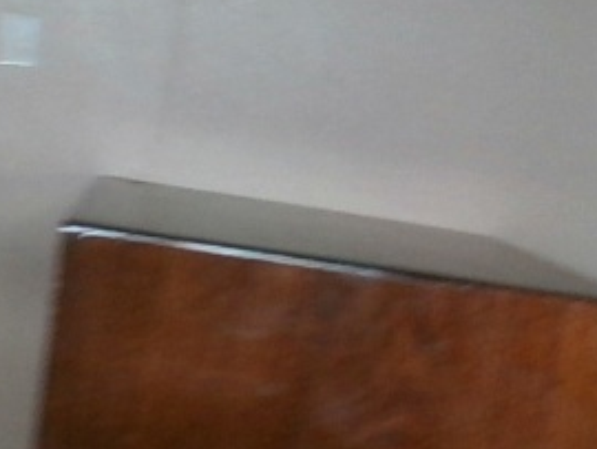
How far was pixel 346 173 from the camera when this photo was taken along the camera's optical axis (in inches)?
21.89

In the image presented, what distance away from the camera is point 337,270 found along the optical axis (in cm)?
34.8

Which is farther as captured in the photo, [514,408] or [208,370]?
[514,408]

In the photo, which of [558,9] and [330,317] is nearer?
[330,317]

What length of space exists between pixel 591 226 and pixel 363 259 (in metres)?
0.29

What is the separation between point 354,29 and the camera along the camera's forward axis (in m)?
0.55

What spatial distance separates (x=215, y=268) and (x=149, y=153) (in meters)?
0.21

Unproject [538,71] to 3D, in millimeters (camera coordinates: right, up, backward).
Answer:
(154, 98, -570)

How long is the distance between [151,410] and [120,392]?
0.048 ft

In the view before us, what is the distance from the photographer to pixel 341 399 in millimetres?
356

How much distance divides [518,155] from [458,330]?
0.24 meters

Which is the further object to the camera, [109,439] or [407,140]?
[407,140]

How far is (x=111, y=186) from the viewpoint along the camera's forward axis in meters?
0.48

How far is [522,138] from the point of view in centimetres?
57.4

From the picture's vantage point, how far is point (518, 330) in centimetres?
36.6

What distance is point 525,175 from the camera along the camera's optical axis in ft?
1.90

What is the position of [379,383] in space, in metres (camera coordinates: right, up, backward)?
(0.033, -0.066, -0.358)

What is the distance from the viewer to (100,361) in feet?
1.10

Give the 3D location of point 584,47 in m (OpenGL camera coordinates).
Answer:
(0.184, 0.114, -0.573)

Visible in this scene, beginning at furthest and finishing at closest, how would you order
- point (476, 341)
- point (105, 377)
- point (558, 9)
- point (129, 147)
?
point (558, 9) > point (129, 147) > point (476, 341) > point (105, 377)

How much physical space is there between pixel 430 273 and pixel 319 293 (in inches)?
1.88

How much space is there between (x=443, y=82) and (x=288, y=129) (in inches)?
4.10

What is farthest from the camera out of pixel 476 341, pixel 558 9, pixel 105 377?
pixel 558 9
